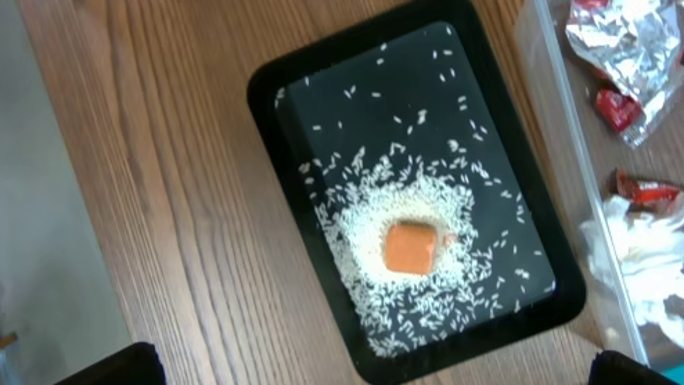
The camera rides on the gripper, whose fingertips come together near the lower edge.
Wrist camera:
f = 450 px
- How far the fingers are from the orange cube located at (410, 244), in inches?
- 10.3in
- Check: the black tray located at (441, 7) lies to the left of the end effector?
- no
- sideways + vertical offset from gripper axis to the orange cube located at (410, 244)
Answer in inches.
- right by 1.1in, then down by 4.3in
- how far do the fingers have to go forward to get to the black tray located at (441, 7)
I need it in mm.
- 331mm
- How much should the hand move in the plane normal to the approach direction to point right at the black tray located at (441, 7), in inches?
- right by 2.1in, then up by 2.3in
